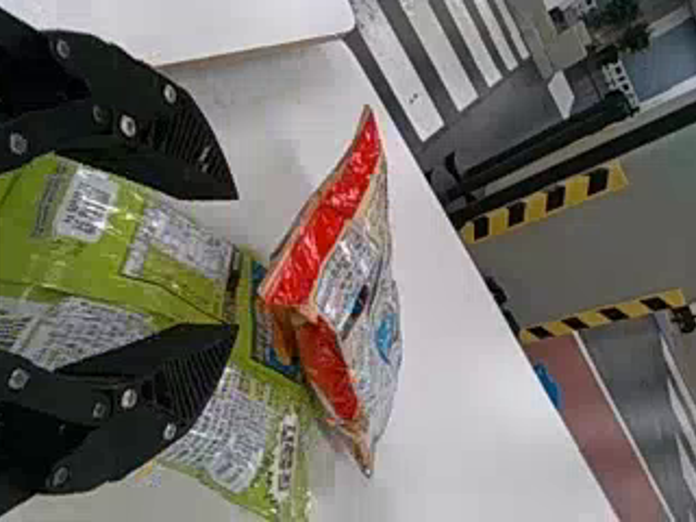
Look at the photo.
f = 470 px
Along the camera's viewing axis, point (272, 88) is 449 mm out.
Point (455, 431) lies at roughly 498 mm from the camera.
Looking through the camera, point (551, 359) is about 2711 mm away.
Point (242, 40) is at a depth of 376 mm.
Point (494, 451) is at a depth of 545 mm.
